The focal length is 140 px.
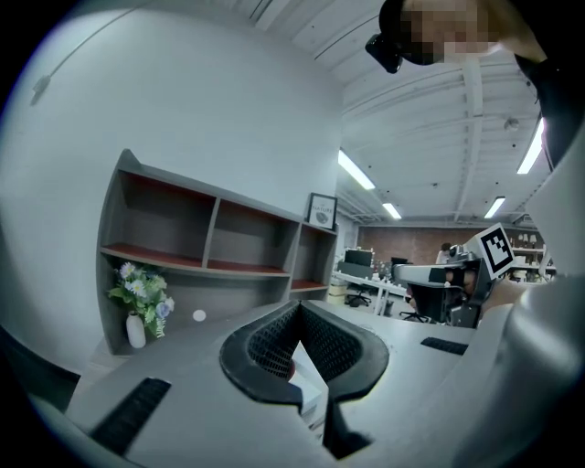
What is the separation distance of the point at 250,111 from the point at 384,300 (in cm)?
336.4

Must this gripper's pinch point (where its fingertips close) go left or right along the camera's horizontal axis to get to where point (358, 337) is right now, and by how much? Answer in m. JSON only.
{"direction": "right", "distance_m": 0.023}

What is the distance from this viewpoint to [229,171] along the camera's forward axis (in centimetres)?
48.4

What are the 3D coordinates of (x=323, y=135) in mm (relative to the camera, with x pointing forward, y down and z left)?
(813, -662, -181)

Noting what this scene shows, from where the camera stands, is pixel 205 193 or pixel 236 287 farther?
pixel 236 287

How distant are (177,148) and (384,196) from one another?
4188 millimetres

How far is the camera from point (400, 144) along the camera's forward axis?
160.9 cm

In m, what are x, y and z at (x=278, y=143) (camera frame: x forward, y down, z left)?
(0.609, -0.442, 0.089)

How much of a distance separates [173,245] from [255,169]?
1.419 feet

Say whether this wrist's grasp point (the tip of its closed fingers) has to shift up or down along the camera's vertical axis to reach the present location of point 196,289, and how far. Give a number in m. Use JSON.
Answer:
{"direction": "down", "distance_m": 0.152}

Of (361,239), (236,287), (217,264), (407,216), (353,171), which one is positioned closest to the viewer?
(217,264)

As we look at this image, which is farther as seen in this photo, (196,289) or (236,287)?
(236,287)

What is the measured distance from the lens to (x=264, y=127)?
55.9 cm

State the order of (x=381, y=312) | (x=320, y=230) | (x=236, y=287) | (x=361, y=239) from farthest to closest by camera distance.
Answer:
1. (x=361, y=239)
2. (x=381, y=312)
3. (x=320, y=230)
4. (x=236, y=287)

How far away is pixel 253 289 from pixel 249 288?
0.060ft

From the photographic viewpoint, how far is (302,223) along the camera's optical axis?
545 millimetres

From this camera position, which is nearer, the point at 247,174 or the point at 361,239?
the point at 247,174

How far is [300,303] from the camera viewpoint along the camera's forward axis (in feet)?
0.330

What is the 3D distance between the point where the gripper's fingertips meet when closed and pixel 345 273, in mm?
2958

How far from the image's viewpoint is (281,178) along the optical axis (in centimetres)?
63.2

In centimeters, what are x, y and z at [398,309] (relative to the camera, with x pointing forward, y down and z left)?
(264.6, 185.1, -246.3)

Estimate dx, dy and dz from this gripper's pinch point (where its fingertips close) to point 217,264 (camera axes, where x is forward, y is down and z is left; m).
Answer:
(0.300, 0.049, 0.267)

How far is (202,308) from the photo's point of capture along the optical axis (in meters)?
0.429

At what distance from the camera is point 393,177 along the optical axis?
2479mm

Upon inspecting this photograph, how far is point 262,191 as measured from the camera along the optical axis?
57.5cm

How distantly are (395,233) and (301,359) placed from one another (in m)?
5.325

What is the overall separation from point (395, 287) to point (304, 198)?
222.3 centimetres
